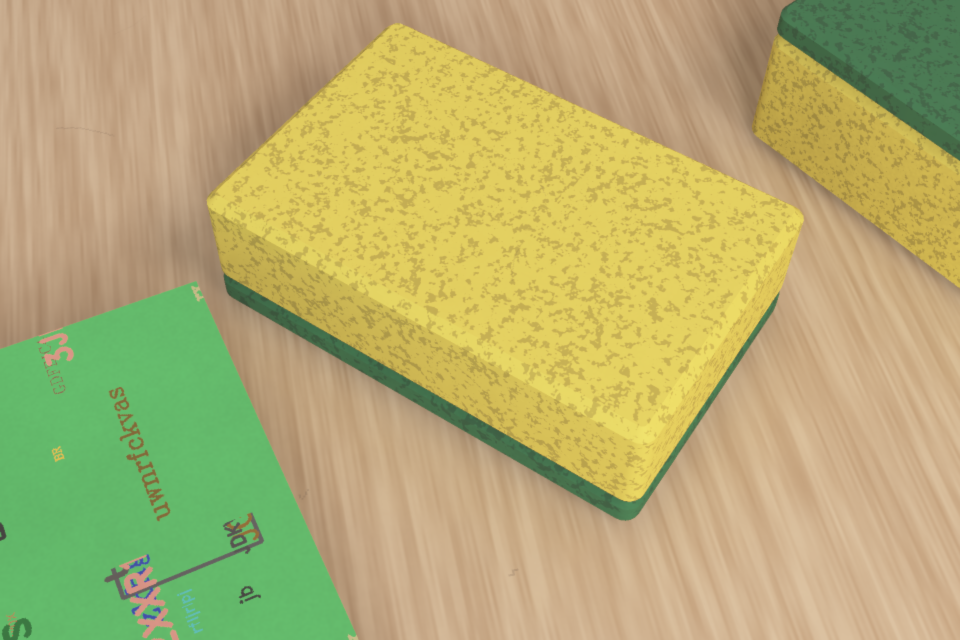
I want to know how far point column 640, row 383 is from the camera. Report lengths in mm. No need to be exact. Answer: 215 mm
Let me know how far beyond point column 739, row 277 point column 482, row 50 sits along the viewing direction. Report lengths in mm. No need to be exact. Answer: 76 mm
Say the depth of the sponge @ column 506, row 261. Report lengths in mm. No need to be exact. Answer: 230 mm
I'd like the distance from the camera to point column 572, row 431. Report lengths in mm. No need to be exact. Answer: 219 mm
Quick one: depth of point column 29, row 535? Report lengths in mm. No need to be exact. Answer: 204 mm
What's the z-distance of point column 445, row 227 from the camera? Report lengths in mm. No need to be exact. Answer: 234 mm
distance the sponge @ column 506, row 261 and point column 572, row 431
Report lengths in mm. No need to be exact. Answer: 33 mm
